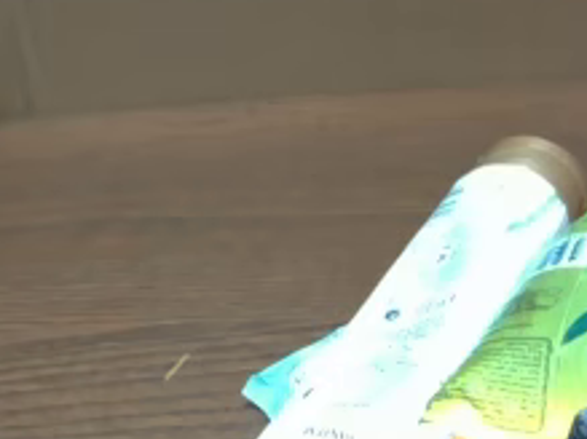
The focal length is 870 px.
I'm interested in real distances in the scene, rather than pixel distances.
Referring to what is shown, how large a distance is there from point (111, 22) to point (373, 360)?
36.7cm

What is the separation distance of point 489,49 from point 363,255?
22.9cm

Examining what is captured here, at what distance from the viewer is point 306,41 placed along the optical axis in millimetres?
605

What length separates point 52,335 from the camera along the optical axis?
0.405 metres

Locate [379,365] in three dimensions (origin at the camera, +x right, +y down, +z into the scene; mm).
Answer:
(27, 49, 311)

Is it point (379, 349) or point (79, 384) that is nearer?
point (379, 349)

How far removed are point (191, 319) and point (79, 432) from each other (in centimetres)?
8.2

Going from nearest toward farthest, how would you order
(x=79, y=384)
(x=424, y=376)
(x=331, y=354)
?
(x=424, y=376) → (x=331, y=354) → (x=79, y=384)

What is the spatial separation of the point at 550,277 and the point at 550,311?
17 mm

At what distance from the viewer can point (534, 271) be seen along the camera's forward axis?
0.306 m

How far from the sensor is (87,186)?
1.733 feet

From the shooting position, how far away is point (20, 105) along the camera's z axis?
0.622 meters

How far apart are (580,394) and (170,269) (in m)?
0.234

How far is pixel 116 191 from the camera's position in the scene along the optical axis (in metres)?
0.523

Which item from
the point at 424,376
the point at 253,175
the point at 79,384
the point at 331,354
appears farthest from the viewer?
the point at 253,175

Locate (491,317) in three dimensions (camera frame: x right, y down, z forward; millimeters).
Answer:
(65, 32, 314)

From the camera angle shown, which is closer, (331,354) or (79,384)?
(331,354)

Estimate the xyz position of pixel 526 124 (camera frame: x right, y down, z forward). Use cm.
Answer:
(14.1, -6.0, 57.0)

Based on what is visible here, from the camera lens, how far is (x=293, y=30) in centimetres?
60.1

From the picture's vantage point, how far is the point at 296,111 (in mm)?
605

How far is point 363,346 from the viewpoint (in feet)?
1.063

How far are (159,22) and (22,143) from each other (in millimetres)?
128
